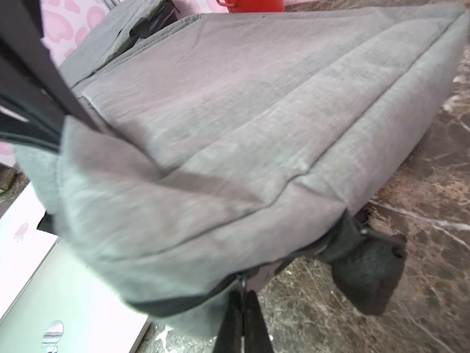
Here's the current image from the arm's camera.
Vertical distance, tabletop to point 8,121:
171 mm
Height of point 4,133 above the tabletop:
170 mm
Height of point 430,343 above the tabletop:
0 mm
